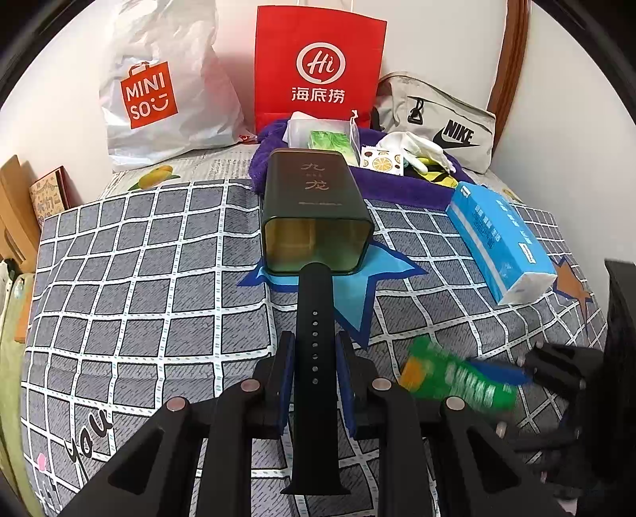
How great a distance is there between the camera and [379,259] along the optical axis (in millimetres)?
224

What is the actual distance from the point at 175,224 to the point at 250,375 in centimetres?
17.2

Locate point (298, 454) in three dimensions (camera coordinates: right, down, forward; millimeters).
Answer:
(-6, 73, 81)

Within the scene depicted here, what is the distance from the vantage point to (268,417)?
0.068 meters

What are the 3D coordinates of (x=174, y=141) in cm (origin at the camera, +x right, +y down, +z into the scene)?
(-21.8, -21.1, 29.4)

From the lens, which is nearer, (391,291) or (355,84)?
(391,291)

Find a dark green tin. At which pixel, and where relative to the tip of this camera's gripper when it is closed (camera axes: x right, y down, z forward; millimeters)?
(314, 206), offset (1, -83, 34)

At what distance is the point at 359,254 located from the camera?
19.3 centimetres

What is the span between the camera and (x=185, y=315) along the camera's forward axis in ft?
0.544

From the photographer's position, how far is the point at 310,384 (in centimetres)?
10.5

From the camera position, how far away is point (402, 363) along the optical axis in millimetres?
159

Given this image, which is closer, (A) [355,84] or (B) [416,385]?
(B) [416,385]

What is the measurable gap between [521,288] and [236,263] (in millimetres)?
278

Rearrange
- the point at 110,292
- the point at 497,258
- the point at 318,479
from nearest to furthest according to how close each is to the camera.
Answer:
the point at 318,479, the point at 110,292, the point at 497,258

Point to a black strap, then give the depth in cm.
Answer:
(314,358), 11.4 cm

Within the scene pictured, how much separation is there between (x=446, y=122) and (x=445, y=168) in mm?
176

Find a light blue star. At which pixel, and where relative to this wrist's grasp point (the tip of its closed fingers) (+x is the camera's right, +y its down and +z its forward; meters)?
[382,274], offset (0.061, -0.036, 0.081)

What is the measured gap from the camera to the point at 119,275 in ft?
0.585

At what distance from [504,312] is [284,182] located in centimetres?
24.9

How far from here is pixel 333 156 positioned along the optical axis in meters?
0.225
